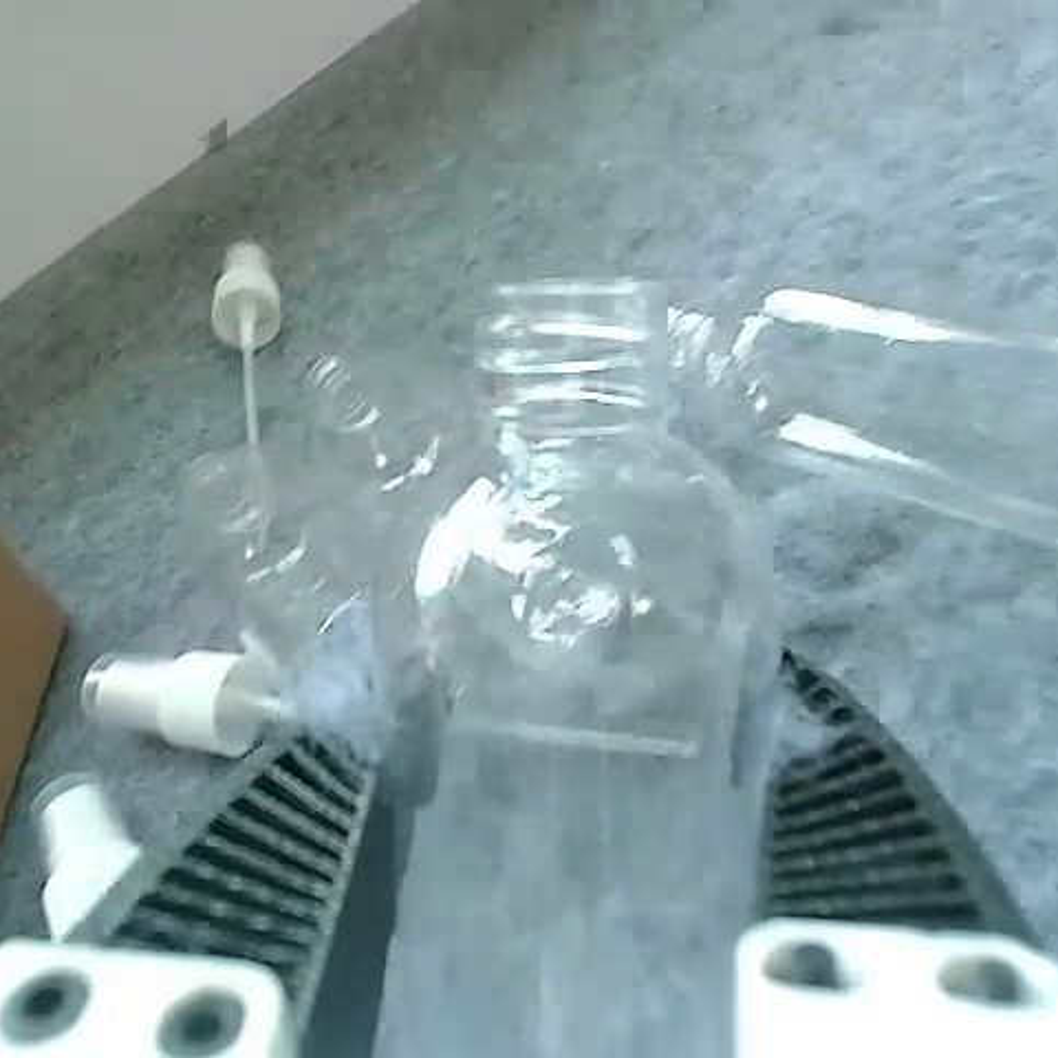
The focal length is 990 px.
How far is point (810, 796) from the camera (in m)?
0.101
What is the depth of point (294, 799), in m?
0.106
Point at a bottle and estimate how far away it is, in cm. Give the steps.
Pixel: (607, 739)
Endpoints: (434, 660), (772, 684)
Size in the image = √((772 - 434)² + (684 - 660)²) = 339 px
True size ≈ 3.7 cm
Depth = focal length × true size / size in the image = 990 × 3.7 / 339 = 10.8 cm
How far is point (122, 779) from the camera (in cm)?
24.4
